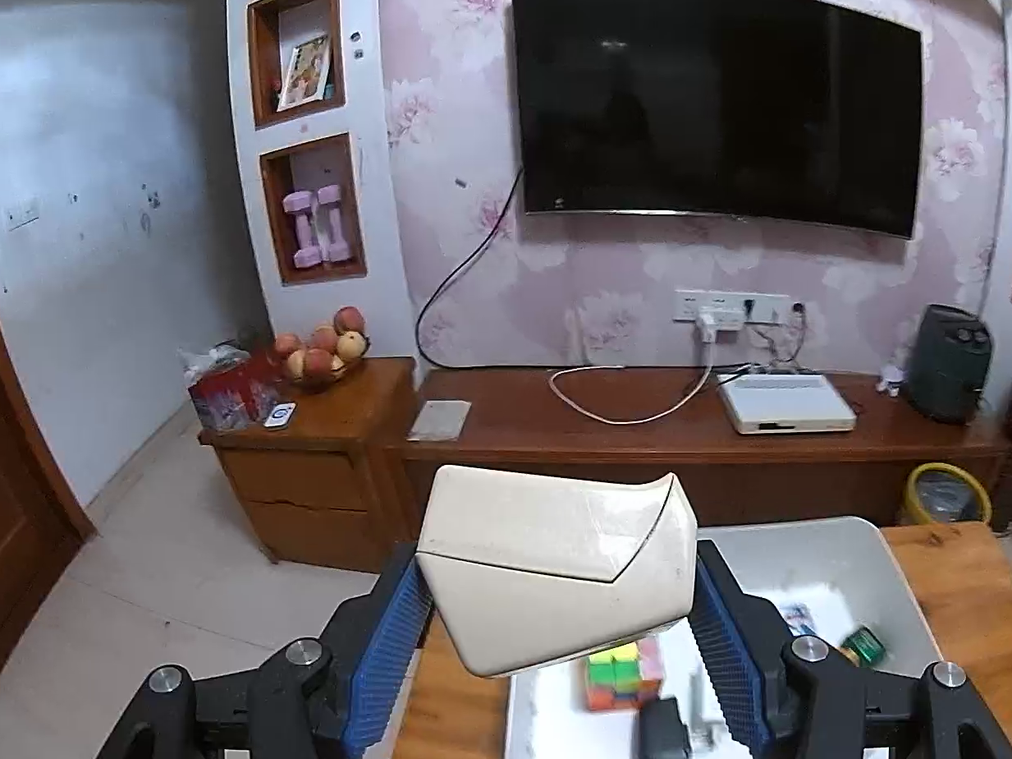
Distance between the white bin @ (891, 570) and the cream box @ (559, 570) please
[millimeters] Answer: 377 mm.
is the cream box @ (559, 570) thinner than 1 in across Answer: No.
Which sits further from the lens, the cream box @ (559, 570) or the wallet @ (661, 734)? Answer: The wallet.
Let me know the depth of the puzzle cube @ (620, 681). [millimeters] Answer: 308 mm.
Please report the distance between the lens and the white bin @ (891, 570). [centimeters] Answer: 33.2 cm.
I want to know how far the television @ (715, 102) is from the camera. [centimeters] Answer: 95.1 cm.
